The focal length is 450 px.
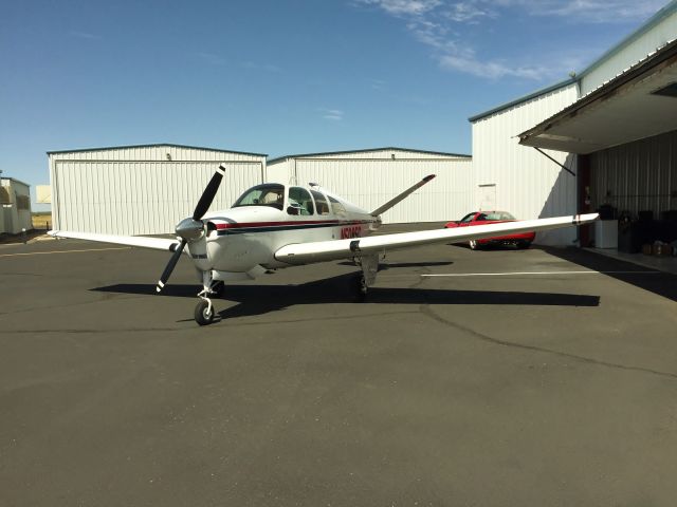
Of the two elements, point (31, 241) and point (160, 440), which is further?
point (31, 241)

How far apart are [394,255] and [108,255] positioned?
12.2 metres

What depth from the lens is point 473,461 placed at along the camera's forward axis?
10.2 ft

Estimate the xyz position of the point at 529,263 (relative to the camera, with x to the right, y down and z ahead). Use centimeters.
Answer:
(570, 30, 1334)

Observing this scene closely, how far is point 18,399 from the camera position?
438 cm

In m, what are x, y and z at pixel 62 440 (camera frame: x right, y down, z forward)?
(-2.18, 1.49, 3.54)

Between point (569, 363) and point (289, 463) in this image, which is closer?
point (289, 463)

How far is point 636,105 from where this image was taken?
10.2 meters

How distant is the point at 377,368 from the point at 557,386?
181 centimetres

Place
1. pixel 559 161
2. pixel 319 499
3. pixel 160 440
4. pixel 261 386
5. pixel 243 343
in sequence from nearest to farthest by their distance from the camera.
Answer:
pixel 319 499, pixel 160 440, pixel 261 386, pixel 243 343, pixel 559 161

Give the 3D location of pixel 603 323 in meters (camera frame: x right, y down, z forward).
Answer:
(3.86, 1.03, 6.52)

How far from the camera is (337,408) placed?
402cm

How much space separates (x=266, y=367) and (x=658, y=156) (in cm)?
1791

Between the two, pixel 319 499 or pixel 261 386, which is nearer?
pixel 319 499

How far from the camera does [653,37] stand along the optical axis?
46.3ft

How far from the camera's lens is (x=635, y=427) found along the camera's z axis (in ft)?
11.5

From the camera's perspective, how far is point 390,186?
1484 inches

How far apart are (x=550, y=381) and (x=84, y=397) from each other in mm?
4603

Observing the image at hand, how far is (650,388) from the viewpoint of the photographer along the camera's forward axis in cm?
421

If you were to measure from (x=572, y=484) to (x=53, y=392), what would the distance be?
470 cm

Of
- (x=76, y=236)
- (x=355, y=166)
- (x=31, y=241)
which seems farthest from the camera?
(x=355, y=166)

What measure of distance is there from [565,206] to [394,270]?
9.68 meters

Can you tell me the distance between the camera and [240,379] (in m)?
4.74
